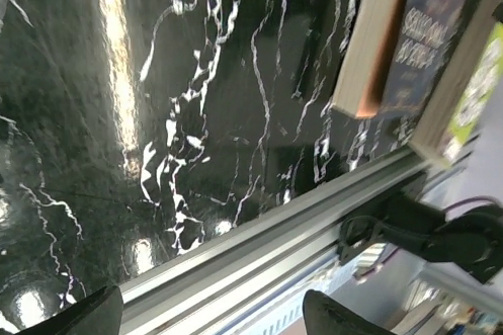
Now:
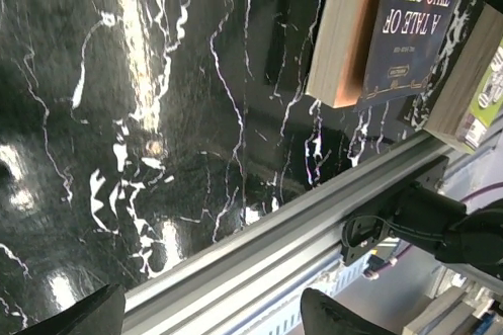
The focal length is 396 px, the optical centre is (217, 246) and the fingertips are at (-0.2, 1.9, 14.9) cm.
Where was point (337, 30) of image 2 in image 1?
[363, 51]
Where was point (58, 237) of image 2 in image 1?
[110, 202]
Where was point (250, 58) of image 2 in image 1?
[281, 57]
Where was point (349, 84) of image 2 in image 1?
[369, 98]
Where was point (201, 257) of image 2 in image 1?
[222, 241]
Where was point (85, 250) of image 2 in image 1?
[130, 218]
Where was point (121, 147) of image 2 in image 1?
[172, 123]
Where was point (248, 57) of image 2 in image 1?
[280, 55]
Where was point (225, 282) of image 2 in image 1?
[239, 269]
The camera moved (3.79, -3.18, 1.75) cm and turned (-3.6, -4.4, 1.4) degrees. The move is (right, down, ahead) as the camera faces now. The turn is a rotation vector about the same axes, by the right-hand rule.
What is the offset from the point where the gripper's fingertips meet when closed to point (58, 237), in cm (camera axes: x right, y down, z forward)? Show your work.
Match in image 1: (110, 202)
Lens distortion: small
Corrected for the turn = (110, 202) rotated by (3.6, 4.4, -1.4) degrees = (140, 180)
Parallax in x = 140 − 58 = 82 px
Pixels from centre = 140 − 217 = -77 px
Depth = (focal length × move right − pixels from centre × move ahead) / parallax = (396 × 3.79 − (-77) × 1.75) / 82 = (1500.84 − (-134.75)) / 82 = 1635.59 / 82 = 19.9 cm
Right of the camera = (x − centre x) × depth / focal length = (58 − 217) × 19.9 / 396 = -8.0 cm
Down from the camera = (y − centre y) × depth / focal length = (237 − 246) × 19.9 / 396 = -0.5 cm
Offset = (right, down, depth) − fingertips = (-8.0, -0.5, 19.9) − (-0.2, 1.9, 14.9) = (-7.8, -2.4, 5.0) cm
Between the fingers? no
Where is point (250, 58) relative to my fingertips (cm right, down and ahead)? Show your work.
Match in image 1: (281, 57)
Lens distortion: small
Corrected for the turn = (281, 57) rotated by (3.6, 4.4, -1.4) degrees = (310, 20)
Parallax in x = 310 − 250 = 60 px
Pixels from centre = 310 − 217 = 93 px
Depth = (focal length × move right − pixels from centre × move ahead) / parallax = (396 × 3.79 − 93 × 1.75) / 60 = (1500.84 − 162.75) / 60 = 1338.09 / 60 = 22.3 cm
Right of the camera = (x − centre x) × depth / focal length = (250 − 217) × 22.3 / 396 = 1.9 cm
Down from the camera = (y − centre y) × depth / focal length = (58 − 246) × 22.3 / 396 = -10.6 cm
Offset = (right, down, depth) − fingertips = (1.9, -10.6, 22.3) − (-0.2, 1.9, 14.9) = (2.1, -12.5, 7.4) cm
Between the fingers? no
